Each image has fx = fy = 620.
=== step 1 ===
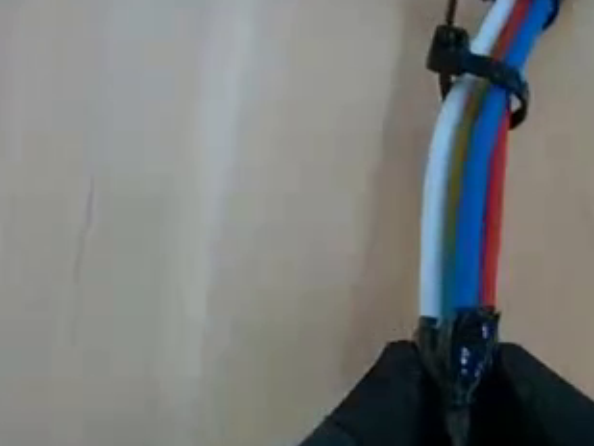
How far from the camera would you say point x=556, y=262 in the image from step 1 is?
142 millimeters.
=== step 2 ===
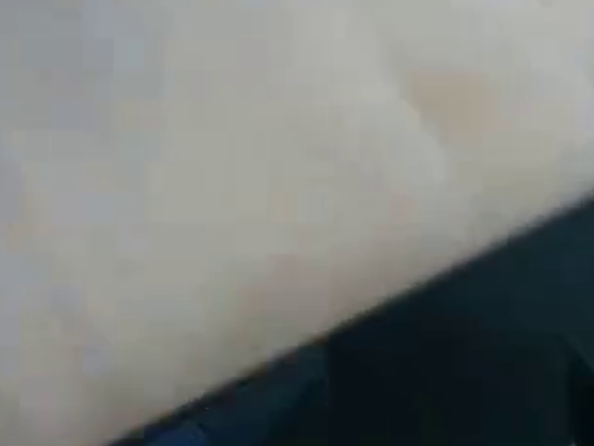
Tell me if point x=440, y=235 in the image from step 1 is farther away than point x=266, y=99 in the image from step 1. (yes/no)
No.
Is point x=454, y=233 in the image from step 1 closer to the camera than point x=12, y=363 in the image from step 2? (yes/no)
Yes.
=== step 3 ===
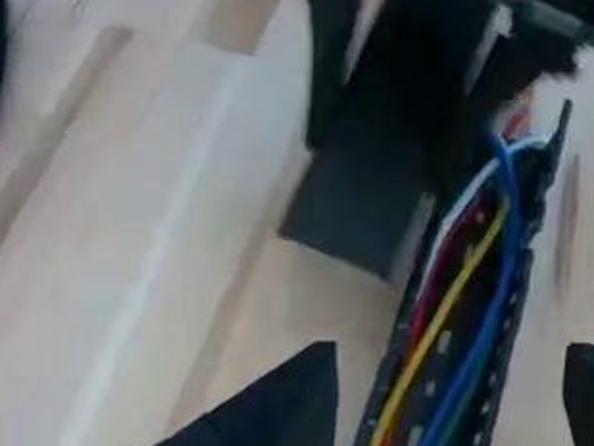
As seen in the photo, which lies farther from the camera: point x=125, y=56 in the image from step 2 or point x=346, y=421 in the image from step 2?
Point x=125, y=56 in the image from step 2.
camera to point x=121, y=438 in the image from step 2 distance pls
143 millimeters.
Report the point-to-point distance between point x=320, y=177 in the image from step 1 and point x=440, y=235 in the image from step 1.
52 millimeters.
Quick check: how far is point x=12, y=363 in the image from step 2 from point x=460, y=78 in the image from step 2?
125 millimeters.
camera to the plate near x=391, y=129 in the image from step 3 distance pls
257 millimeters.
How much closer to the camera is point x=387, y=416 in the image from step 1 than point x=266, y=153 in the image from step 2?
82 millimeters.
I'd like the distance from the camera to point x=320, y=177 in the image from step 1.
150 millimeters.
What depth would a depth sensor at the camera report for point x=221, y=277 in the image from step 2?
149 millimeters.
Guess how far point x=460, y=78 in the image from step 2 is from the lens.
156 millimeters.
